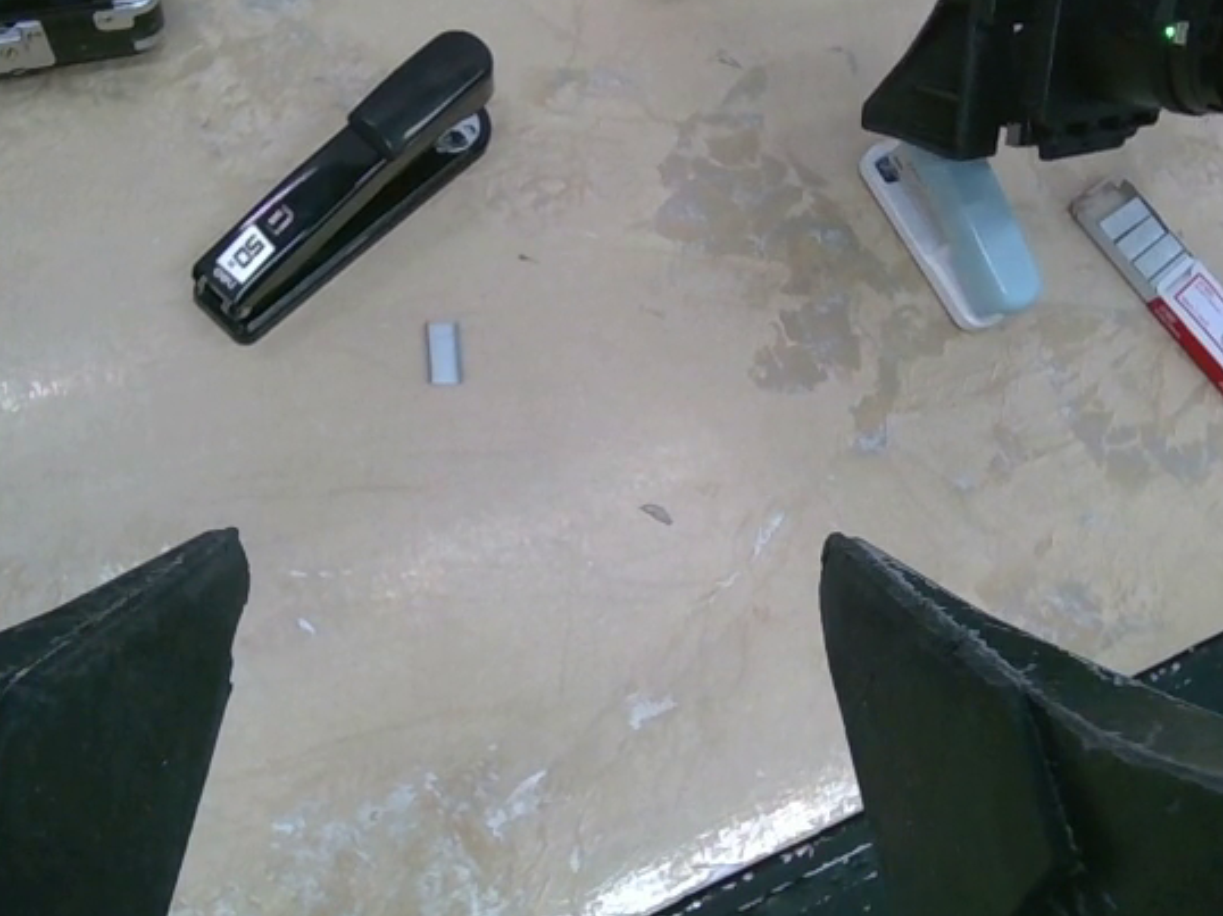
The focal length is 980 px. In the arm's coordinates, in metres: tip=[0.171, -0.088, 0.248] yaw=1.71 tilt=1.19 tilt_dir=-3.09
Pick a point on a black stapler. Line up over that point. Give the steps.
Black stapler: pixel (412, 137)
Spot straight below the gripper: (413, 660)
Error right in the picture: about -0.017 m
Error up in the picture: about 0.190 m
Picture right, in the arm's axes = (cos(yaw), sin(yaw)) = (cos(1.71), sin(1.71)) = (-0.139, 0.990)
Picture up, in the arm's axes = (-sin(yaw), cos(yaw)) = (-0.990, -0.139)
Move = error right * picture right + error up * picture up = -0.017 * (-0.139, 0.990) + 0.190 * (-0.990, -0.139) = (-0.186, -0.043) m
New position = tip + move = (0.171, -0.088) + (-0.186, -0.043) = (-0.015, -0.131) m
Length of the move = sqrt((-0.186)^2 + (-0.043)^2) = 0.191 m
Lined up to begin with (within 0.02 m)? 0.191 >= 0.02, so no
